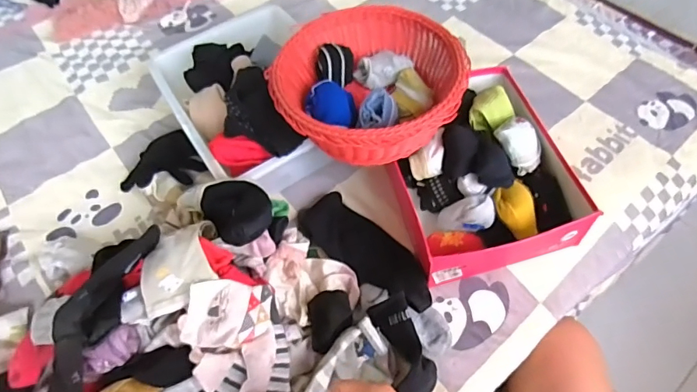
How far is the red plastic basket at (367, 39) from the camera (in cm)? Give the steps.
Opposite edges: (265, 76), (470, 76)
Physical size ≈ 31.3 cm
Apparent size = 470 - 265 = 205 px
Focal length ≈ 440 px
Distance = focal length · physical size / apparent size = 440 · 31.3 / 205 = 67.2 cm
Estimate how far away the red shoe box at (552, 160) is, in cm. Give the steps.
Opposite edges: (471, 73), (581, 242)
Physical size ≈ 31.7 cm
Apparent size = √((581 - 471)² + (242 - 73)²) = 202 px
Distance = focal length · physical size / apparent size = 440 · 31.7 / 202 = 69.0 cm
